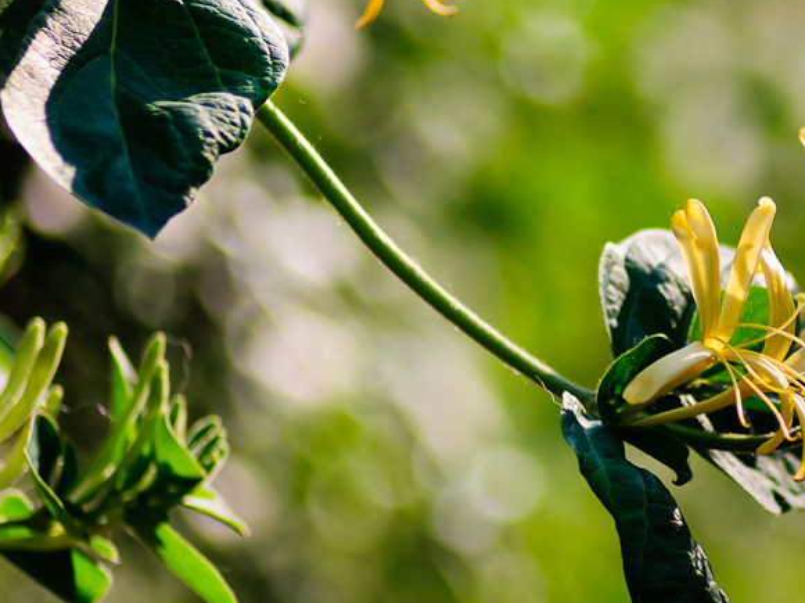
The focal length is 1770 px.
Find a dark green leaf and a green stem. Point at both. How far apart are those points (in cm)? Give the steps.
Dark green leaf: at (657, 589), depth ≈ 22.7 cm
Green stem: at (409, 265), depth ≈ 23.0 cm
Gap across the image ≈ 5.3 cm
Depth gap = 23.0 − 22.7 = 0.3 cm
Straight-line distance = √(gap across the image² + depth gap²) = √(5.3² + 0.3²) = 5.3 cm
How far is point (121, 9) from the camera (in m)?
0.215
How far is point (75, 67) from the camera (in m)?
0.205
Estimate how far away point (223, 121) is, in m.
0.204
